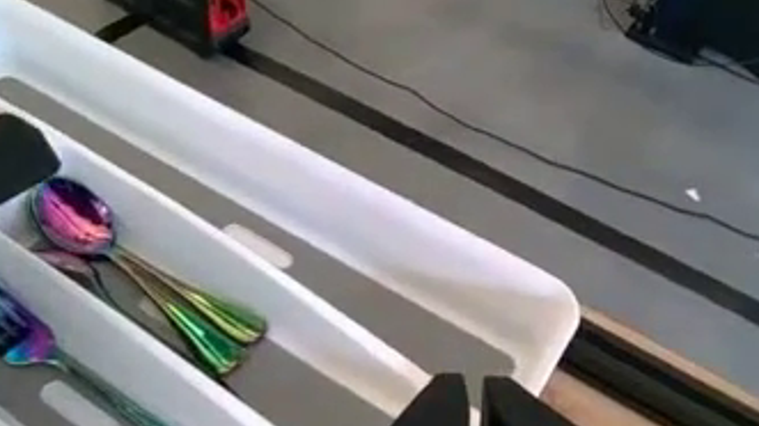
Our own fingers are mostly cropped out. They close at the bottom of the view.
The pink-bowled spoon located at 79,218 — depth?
36.1 centimeters

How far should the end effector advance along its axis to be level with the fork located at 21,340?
20.2 centimeters

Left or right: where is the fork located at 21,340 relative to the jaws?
Left

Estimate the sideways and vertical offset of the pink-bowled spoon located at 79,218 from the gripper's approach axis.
Left 16.9 centimeters; down 4.2 centimeters

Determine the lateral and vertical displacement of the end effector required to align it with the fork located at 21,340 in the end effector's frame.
Left 18.0 centimeters; down 8.3 centimeters

